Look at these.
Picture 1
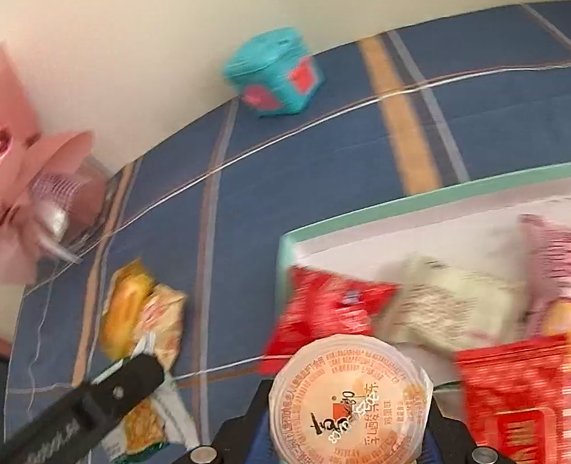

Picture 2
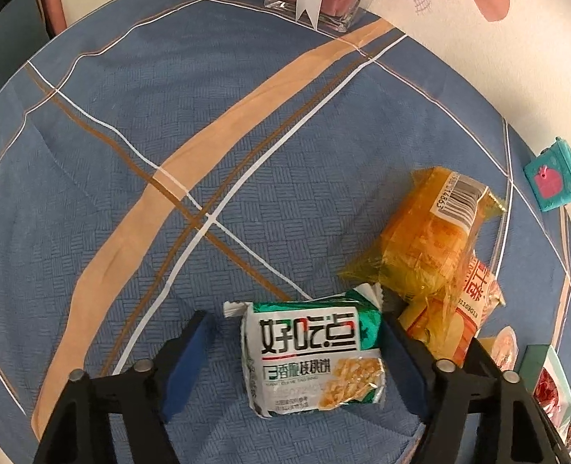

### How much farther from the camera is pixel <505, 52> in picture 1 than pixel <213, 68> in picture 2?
13.1 cm

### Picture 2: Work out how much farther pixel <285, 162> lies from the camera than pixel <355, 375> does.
roughly 5.1 cm

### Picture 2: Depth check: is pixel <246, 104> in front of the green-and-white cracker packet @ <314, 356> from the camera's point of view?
no

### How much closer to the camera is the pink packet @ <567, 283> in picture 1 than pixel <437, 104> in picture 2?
6.8 cm

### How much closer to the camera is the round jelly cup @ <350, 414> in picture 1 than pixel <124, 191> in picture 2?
3.7 cm

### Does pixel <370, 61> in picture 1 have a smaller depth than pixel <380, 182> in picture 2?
no

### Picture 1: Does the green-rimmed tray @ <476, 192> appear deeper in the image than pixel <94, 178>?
no

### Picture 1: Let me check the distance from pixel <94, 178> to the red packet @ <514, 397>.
roughly 61.7 cm

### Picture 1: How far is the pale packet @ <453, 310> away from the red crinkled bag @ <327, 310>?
roughly 7.2 cm

